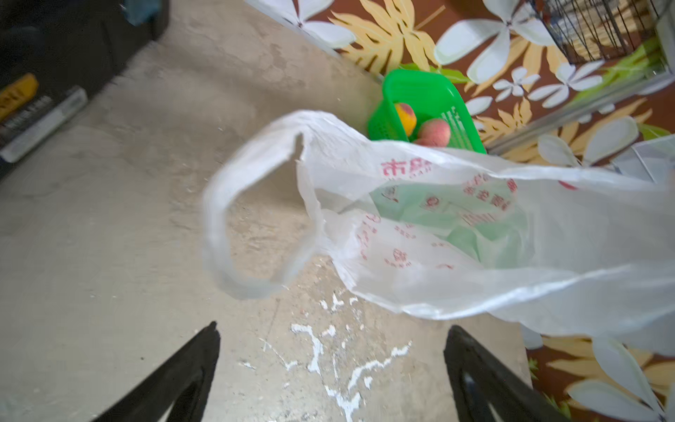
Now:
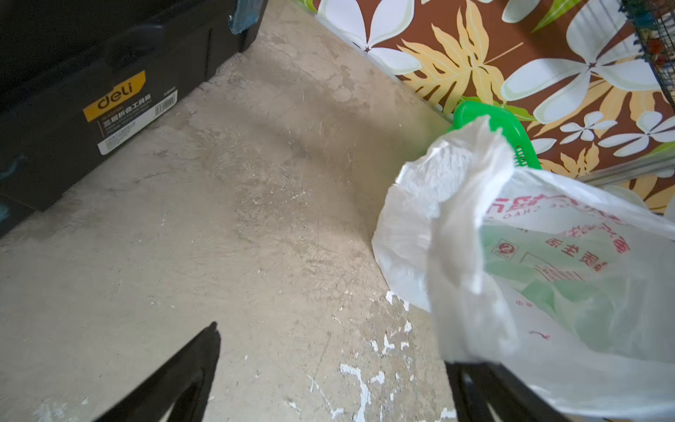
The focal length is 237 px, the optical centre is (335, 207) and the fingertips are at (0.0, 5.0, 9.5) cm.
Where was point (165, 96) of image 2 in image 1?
[68, 96]
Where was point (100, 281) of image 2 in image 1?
[31, 283]
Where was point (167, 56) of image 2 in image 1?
[56, 55]
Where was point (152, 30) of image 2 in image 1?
[23, 33]
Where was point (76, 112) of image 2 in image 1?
out of view
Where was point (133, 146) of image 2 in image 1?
[46, 150]
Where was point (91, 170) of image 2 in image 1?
[3, 178]
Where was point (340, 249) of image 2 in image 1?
[283, 224]
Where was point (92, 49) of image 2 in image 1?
out of view
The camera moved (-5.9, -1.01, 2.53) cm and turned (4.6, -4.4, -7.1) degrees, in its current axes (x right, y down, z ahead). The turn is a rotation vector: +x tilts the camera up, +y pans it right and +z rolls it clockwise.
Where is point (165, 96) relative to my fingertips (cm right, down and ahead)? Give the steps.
Same point in image 1: (68, 96)
Lens distortion: small
Without the rotation = (68, 96) rotated by (-4.6, 4.4, 7.1) degrees = (127, 98)
Disparity in x = 127 - 165 = -38 px
Pixels from centre = 127 - 335 = -208 px
Depth = (focal length * move right - pixels from centre * move ahead) / disparity = (237 * (-5.9) - (-208) * 2.53) / (-38) = (-1398.3 - (-526.24)) / (-38) = -872.06 / (-38) = 22.9 cm
Right of the camera ~ -16.4 cm
Down from the camera ~ -10.0 cm
Offset = (right, down, depth) - fingertips = (-16.4, -10.0, 22.9) - (0.0, 5.0, 9.5) = (-16.4, -15.0, 13.4) cm
Between the fingers? no
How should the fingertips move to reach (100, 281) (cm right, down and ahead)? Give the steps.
Same point in image 1: (31, 283)
Lens distortion: small
Without the rotation = (31, 283) rotated by (-4.6, 4.4, 7.1) degrees = (62, 262)
Disparity in x = 62 - 100 = -38 px
Pixels from centre = 62 - 335 = -273 px
Depth = (focal length * move right - pixels from centre * move ahead) / disparity = (237 * (-5.9) - (-273) * 2.53) / (-38) = (-1398.3 - (-690.69)) / (-38) = -707.61 / (-38) = 18.6 cm
Right of the camera ~ -18.5 cm
Down from the camera ~ 5.5 cm
Offset = (right, down, depth) - fingertips = (-18.5, 5.5, 18.6) - (0.0, 5.0, 9.5) = (-18.5, 0.5, 9.1) cm
Between the fingers? no
